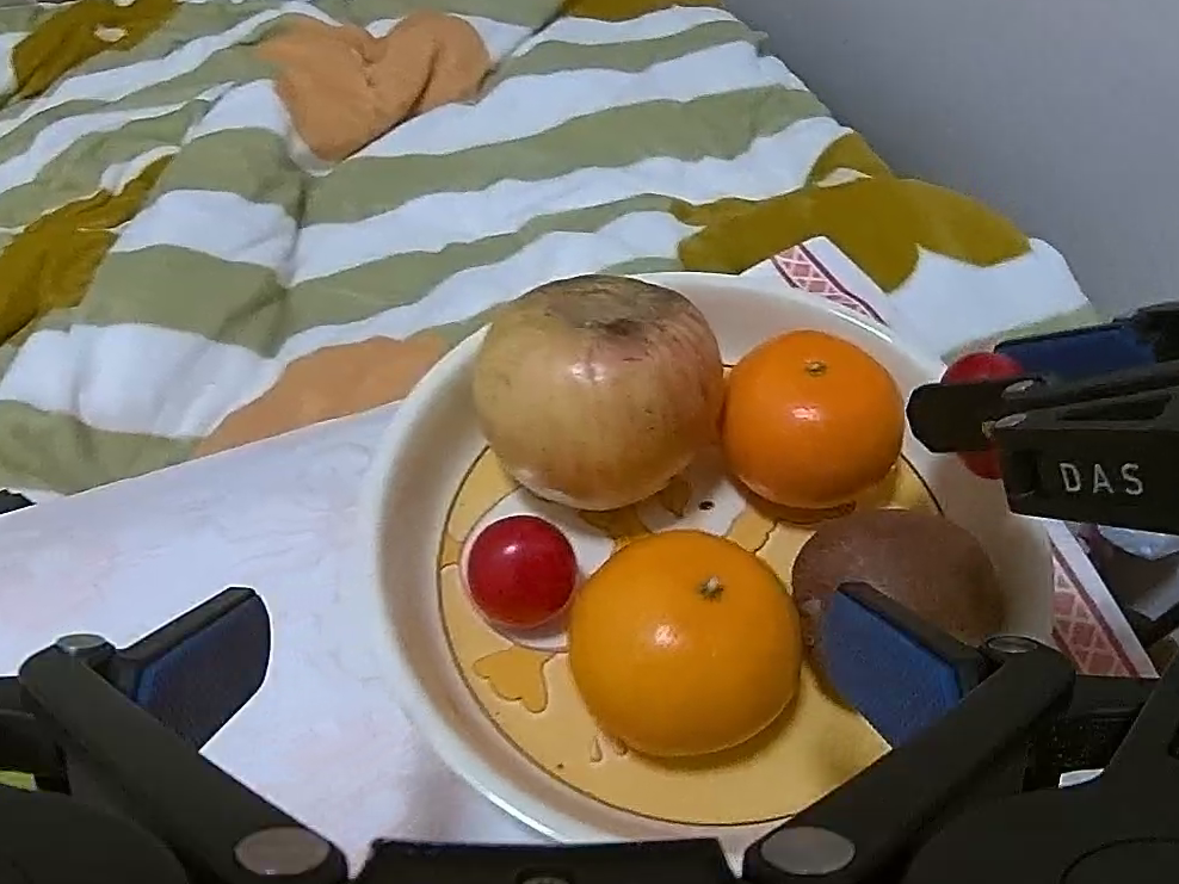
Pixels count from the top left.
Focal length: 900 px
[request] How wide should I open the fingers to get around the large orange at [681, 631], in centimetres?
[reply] 5.6 cm
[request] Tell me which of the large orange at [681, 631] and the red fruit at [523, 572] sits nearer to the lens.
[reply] the large orange
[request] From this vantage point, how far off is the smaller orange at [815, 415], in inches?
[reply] 10.0 in
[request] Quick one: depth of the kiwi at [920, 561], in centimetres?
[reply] 22.1 cm
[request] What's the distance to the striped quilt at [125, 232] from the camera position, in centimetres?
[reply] 61.0 cm
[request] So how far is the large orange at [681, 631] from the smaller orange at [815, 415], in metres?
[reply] 0.085 m
